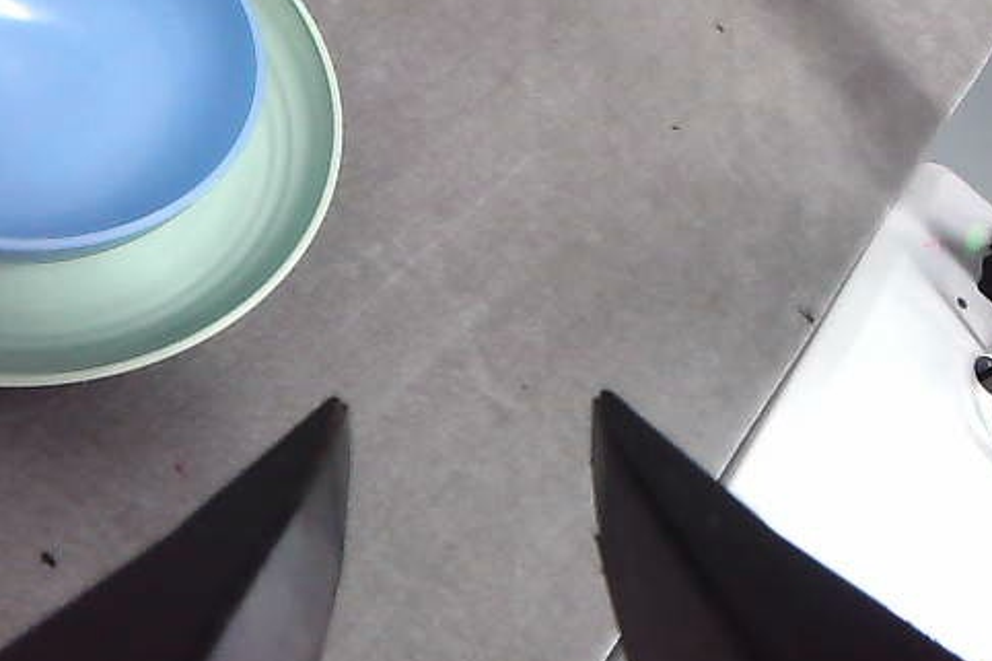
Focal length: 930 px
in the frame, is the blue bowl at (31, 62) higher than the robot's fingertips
Yes.
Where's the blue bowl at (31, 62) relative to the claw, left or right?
From what I can see, left.
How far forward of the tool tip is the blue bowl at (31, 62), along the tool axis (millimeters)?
213 millimeters more.
